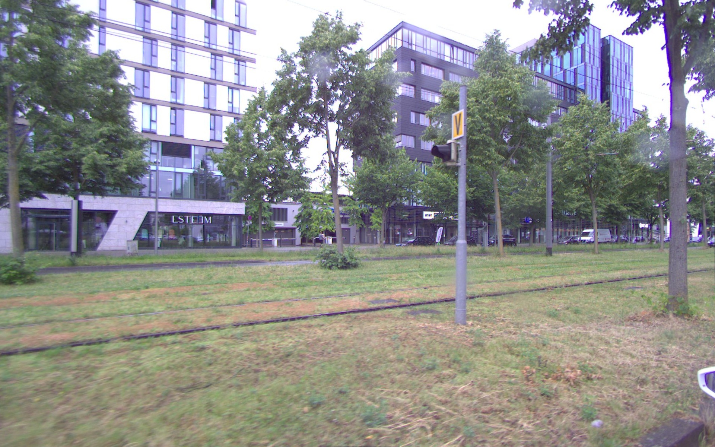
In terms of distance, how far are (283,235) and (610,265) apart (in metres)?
42.6

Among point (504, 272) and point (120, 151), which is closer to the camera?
point (504, 272)

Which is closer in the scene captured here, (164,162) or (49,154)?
(49,154)

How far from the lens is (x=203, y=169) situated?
36.0 meters

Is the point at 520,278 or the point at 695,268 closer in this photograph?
the point at 520,278

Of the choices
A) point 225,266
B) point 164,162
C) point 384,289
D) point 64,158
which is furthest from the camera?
point 164,162

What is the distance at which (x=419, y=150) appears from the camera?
49884 millimetres

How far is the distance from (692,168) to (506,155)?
26932 millimetres

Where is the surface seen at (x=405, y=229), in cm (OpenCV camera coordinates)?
(601, 40, 4852)

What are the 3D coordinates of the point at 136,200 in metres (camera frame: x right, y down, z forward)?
(-20.06, -2.25, 32.84)

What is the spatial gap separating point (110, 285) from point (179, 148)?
1165 inches

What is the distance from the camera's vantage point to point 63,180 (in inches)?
790

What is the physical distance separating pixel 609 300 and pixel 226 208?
1381 inches

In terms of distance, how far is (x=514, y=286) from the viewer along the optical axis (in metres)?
9.26

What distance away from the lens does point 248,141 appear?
76.5ft

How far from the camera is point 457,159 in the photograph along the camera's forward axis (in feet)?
18.3

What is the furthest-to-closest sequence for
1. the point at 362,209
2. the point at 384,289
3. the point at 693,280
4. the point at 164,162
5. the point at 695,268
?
the point at 362,209 → the point at 164,162 → the point at 695,268 → the point at 693,280 → the point at 384,289

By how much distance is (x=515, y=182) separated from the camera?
39.2m

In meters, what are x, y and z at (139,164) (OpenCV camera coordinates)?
(-12.56, -3.39, 20.82)

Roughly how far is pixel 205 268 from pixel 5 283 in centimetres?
467

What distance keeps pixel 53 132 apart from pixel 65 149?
978mm

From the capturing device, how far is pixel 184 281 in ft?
30.1

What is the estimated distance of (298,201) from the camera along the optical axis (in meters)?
51.9
